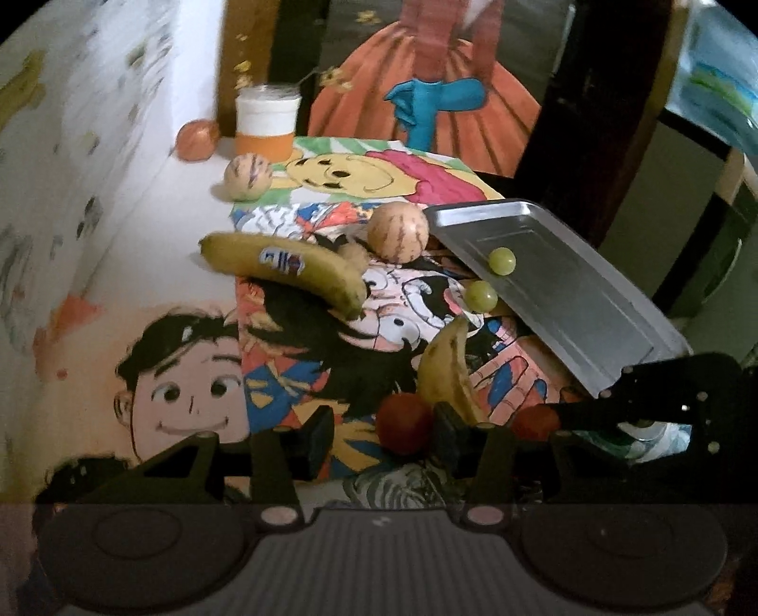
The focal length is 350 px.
how wide the tan striped fruit near (398, 227) is (cm)?
Answer:
5.0 centimeters
How far is the tan striped fruit near (398, 227) from where the picture was taken (cm)?
Answer:
27.0 centimeters
How far from the camera would you say the dark red round fruit near (403, 422) is (cm)?
Answer:
15.8 centimeters
